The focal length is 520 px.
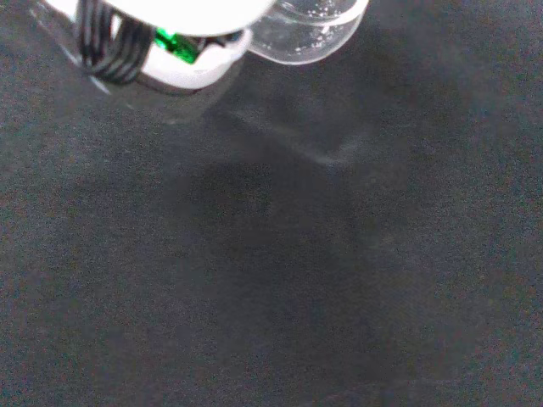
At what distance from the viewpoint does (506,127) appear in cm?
17.0

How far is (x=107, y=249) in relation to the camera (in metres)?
0.140

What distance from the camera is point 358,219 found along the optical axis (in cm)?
15.2

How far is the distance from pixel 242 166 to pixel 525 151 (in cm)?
9.1

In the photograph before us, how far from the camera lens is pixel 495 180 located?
16.2cm

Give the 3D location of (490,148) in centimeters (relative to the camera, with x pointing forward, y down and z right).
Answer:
(16.7, -1.8, 6.9)

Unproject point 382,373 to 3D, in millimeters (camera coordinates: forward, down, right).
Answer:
(136, 44, 28)

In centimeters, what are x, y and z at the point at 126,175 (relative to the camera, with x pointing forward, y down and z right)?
(14.9, -0.8, -4.2)

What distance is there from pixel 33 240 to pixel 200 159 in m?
0.050

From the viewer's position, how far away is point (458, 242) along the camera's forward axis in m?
0.153

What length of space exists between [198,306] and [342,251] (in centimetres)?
4.3

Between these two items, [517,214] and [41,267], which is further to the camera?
[517,214]

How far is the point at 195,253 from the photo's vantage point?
142 millimetres

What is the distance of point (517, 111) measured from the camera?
6.83 inches

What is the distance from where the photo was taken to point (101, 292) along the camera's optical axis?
13.6cm

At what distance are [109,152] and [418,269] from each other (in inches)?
3.74

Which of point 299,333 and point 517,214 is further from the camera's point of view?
point 517,214

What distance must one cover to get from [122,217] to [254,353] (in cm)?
5.2

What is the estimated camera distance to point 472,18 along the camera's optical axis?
18.6 centimetres

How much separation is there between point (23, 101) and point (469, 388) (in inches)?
5.86
